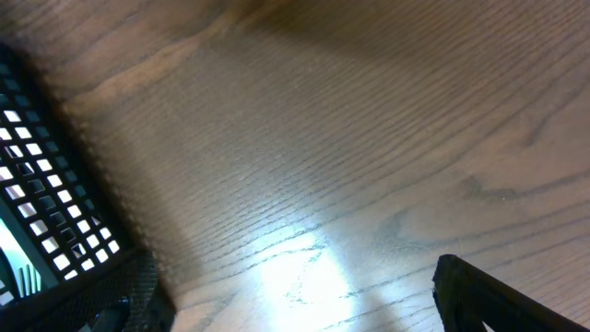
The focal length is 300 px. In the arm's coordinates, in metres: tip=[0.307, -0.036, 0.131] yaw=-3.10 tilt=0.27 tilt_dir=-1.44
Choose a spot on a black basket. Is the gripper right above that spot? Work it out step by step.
Black basket: pixel (46, 207)
Where the gripper would land: (297, 181)
Gap right in the picture ≈ -0.156 m
Gap up in the picture ≈ -0.007 m
Picture right, in the arm's axes = (cos(yaw), sin(yaw)) = (cos(-3.10), sin(-3.10)) = (-0.999, -0.042)
Picture up, in the arm's axes = (-sin(yaw), cos(yaw)) = (0.042, -0.999)
Move = gap right * picture right + gap up * picture up = -0.156 * (-0.999, -0.042) + (-0.007) * (0.042, -0.999) = (0.156, 0.014) m
Target = tip + move = (0.307, -0.036) + (0.156, 0.014) = (0.463, -0.022) m
Distance to move = sqrt(0.156^2 + 0.014^2) = 0.157 m
Lined up (within 0.02 m)? 0.157 >= 0.02, so no
